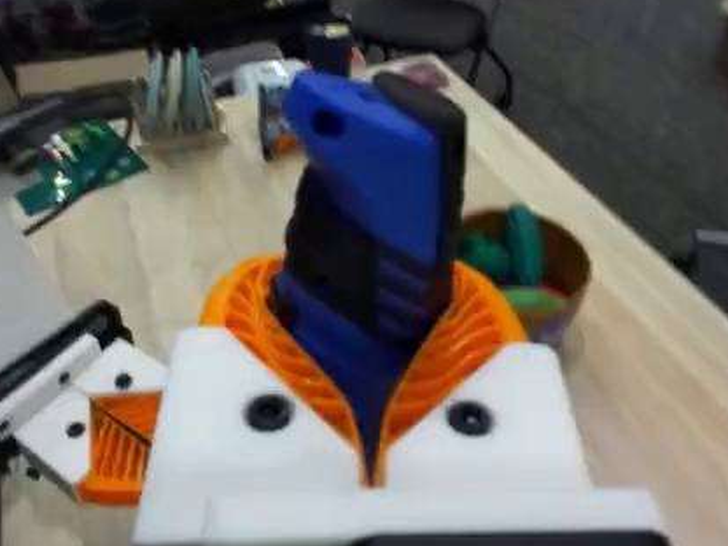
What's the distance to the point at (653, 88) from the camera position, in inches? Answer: 112.2in or so.
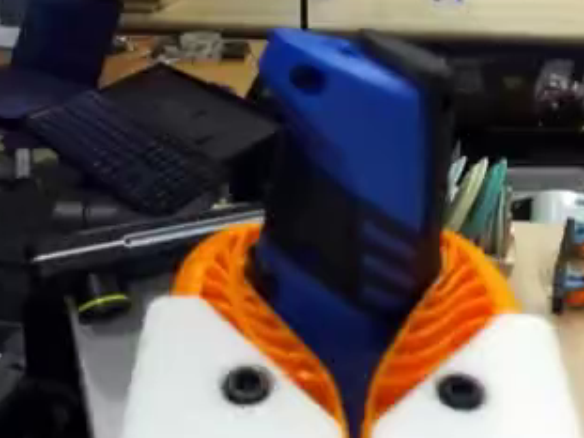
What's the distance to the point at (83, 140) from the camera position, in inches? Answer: 47.5in or so.
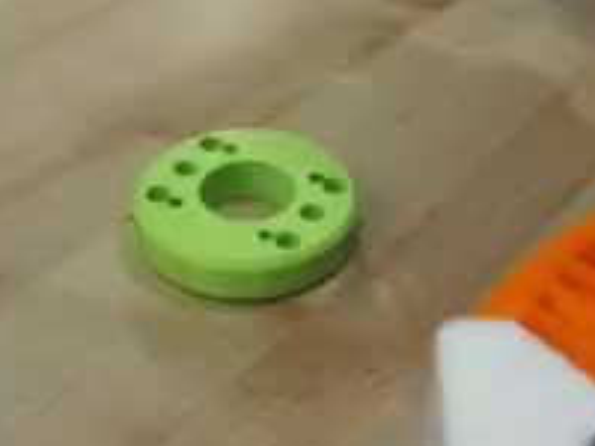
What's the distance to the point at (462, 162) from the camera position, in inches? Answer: 19.1in or so.
